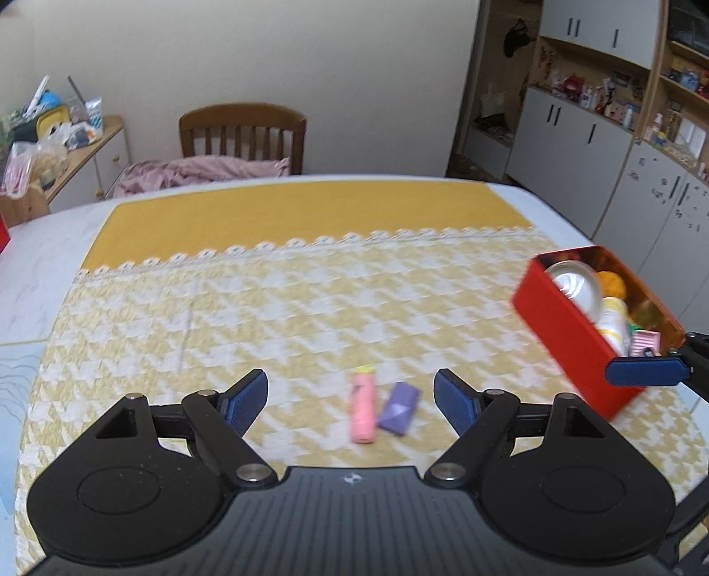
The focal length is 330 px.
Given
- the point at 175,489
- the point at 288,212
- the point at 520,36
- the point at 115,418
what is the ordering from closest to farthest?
1. the point at 175,489
2. the point at 115,418
3. the point at 288,212
4. the point at 520,36

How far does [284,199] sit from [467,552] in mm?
473

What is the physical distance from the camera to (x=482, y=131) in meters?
2.580

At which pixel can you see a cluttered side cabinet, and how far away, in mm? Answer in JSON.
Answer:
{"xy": [84, 151], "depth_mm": 592}

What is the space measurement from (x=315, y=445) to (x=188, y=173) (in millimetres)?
895

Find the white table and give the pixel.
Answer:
(40, 275)

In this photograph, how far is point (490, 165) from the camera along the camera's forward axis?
2.580 metres

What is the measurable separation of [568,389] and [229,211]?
45.8 centimetres

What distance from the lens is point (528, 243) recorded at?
451 millimetres

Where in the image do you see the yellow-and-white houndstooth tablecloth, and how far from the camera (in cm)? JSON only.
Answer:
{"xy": [275, 310], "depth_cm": 30.3}

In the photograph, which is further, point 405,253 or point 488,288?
point 405,253

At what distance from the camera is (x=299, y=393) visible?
0.795ft

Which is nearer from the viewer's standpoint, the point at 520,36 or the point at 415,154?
the point at 415,154

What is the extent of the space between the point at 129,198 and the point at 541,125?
254.9cm

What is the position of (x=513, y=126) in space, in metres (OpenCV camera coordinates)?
(1.454, -1.521, 2.438)

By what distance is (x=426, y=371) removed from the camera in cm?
26.9

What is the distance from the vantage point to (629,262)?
1.486 metres

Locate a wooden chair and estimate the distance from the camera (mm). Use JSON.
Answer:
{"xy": [243, 135], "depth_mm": 966}

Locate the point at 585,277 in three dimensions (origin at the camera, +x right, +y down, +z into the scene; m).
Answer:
(0.249, -0.019, 0.291)

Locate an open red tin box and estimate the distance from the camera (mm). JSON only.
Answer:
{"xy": [563, 341], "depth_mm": 274}

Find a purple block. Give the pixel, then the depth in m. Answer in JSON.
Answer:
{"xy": [399, 409], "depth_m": 0.227}

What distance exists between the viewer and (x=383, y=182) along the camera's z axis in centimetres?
53.2

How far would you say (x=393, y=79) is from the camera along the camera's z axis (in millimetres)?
1024
